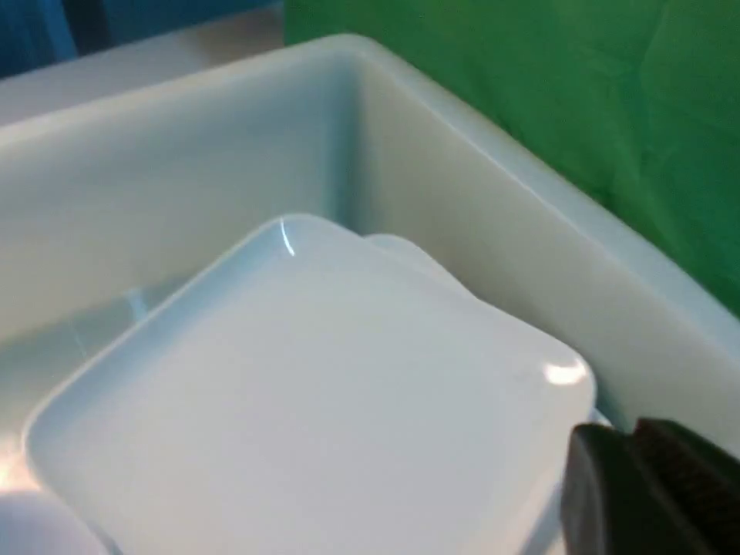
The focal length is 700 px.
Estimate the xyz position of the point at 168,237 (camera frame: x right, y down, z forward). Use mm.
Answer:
(-147, -29, 511)

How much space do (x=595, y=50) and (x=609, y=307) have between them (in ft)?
0.43

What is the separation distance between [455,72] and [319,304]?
0.17m

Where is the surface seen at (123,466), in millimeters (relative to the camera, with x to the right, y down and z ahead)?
(-127, 98, 362)

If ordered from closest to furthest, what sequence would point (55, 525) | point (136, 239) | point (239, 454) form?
1. point (55, 525)
2. point (239, 454)
3. point (136, 239)

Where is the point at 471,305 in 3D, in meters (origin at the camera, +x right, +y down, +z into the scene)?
(0.062, 0.017, 0.426)

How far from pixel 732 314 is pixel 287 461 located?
0.781ft

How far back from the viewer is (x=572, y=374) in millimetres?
390

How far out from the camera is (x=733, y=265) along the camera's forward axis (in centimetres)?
33.8

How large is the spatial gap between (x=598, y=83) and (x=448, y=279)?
144 millimetres

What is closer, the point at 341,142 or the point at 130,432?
the point at 130,432

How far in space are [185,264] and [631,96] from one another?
0.34 m

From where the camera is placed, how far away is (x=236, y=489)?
14.14 inches

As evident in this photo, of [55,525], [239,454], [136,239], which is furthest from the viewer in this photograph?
[136,239]

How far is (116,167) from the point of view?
44.9 centimetres

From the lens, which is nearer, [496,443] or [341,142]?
[496,443]

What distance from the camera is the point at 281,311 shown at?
433mm

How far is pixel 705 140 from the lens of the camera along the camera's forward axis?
0.32 meters

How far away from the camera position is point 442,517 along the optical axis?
34.8 cm

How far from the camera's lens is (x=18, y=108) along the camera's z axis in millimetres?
628

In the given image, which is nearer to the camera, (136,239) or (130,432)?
(130,432)

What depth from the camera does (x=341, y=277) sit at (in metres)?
0.45
